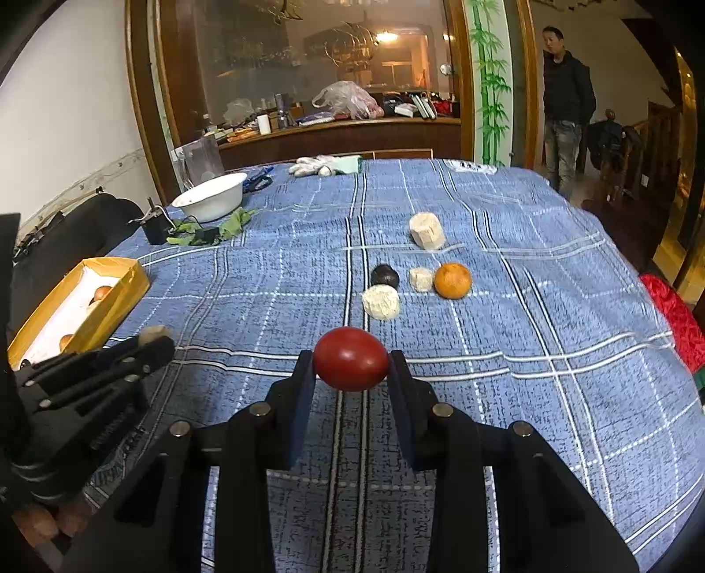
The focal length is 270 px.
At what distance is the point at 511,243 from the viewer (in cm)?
27.5

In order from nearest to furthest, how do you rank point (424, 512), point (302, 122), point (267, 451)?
point (267, 451)
point (424, 512)
point (302, 122)

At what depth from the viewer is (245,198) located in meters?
0.48

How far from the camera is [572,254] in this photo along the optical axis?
9.17 inches

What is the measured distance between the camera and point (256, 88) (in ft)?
2.93

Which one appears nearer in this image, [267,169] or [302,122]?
[267,169]

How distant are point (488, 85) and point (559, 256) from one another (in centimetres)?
90.0

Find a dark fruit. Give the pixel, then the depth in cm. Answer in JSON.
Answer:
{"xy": [384, 276], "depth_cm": 22.7}

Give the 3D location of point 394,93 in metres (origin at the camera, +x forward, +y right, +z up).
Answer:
(0.794, 0.165, 0.726)

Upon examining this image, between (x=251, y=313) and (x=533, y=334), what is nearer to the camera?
(x=533, y=334)

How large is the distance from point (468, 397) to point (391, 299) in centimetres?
9.3

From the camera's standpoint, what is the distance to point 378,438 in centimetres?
13.7

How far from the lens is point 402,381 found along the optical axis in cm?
9.0

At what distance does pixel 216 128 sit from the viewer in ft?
3.33

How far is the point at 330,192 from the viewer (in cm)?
44.0

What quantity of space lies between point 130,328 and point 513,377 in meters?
0.37

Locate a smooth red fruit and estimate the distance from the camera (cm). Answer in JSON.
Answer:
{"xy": [351, 358], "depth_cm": 10.4}

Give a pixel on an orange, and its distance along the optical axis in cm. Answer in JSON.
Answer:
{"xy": [453, 280], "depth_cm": 20.5}

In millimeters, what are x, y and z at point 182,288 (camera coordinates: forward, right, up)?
(280, -198, 4)

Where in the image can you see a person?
[566, 115]

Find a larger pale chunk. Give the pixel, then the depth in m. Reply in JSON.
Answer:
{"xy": [426, 230], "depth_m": 0.262}

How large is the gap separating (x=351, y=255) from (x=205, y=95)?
1359mm
